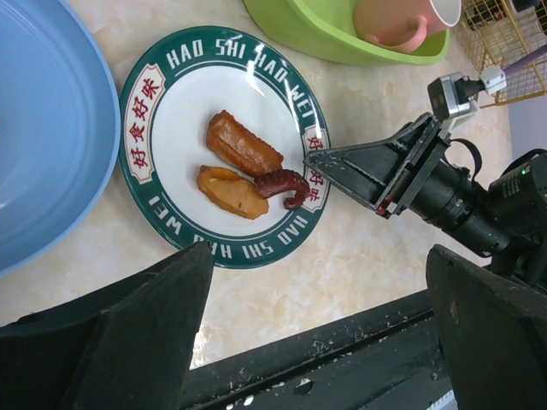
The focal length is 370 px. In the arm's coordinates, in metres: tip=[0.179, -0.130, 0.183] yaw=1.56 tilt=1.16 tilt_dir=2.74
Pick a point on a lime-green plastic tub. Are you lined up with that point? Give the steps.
Lime-green plastic tub: pixel (308, 25)
Going straight down, the gripper lands at: (162, 254)
Error right in the picture ≈ 0.077 m
Error up in the picture ≈ 0.184 m
Picture right, in the arm's axes = (cos(yaw), sin(yaw)) = (cos(1.56), sin(1.56)) = (0.011, 1.000)
Picture up, in the arm's axes = (-sin(yaw), cos(yaw)) = (-1.000, 0.011)
Move = error right · picture right + error up · picture up = 0.077 · (0.011, 1.000) + 0.184 · (-1.000, 0.011) = (-0.183, 0.079) m
New position = tip + move = (0.179, -0.130) + (-0.183, 0.079) = (-0.004, -0.051) m
Distance to move = √((-0.183)² + 0.079²) = 0.199 m
Lined up (within 0.02 m)? 0.199 ≥ 0.02, so no
